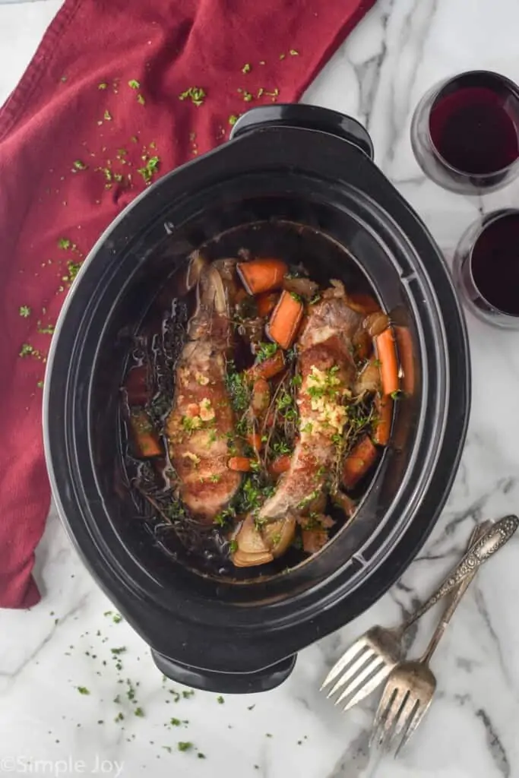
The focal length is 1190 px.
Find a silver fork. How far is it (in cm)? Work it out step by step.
Position in the image: (413, 683)
Opposite edges: (382, 751), (482, 526)
Size in the image = sqrt((482 - 382)**2 + (751 - 526)**2) = 246 px
Actual size ~ 18.4 cm
Depth = focal length * actual size / size in the image = 1190 * 18.4 / 246 = 89.0 cm
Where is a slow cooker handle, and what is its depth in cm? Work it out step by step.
Position in the image: (225, 678)
Opposite edges: (161, 672), (286, 678)
Size in the image = sqrt((286 - 161)**2 + (678 - 672)**2) = 125 px
Actual size ~ 8.1 cm
Depth = focal length * actual size / size in the image = 1190 * 8.1 / 125 = 77.1 cm
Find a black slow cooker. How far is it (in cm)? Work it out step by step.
Position in the image: (96, 362)
Opposite edges: (207, 688), (305, 109)
Size in the image = sqrt((305 - 207)**2 + (688 - 109)**2) = 587 px
Actual size ~ 37.7 cm
Depth = focal length * actual size / size in the image = 1190 * 37.7 / 587 = 76.4 cm
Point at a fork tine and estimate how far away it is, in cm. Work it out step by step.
Position in the image: (382, 714)
Opposite edges: (370, 747), (390, 684)
Size in the image = sqrt((390 - 370)**2 + (747 - 684)**2) = 66 px
Actual size ~ 4.9 cm
Depth = focal length * actual size / size in the image = 1190 * 4.9 / 66 = 88.3 cm
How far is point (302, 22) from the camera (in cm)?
88.9
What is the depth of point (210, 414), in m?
0.83
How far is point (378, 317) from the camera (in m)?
0.82
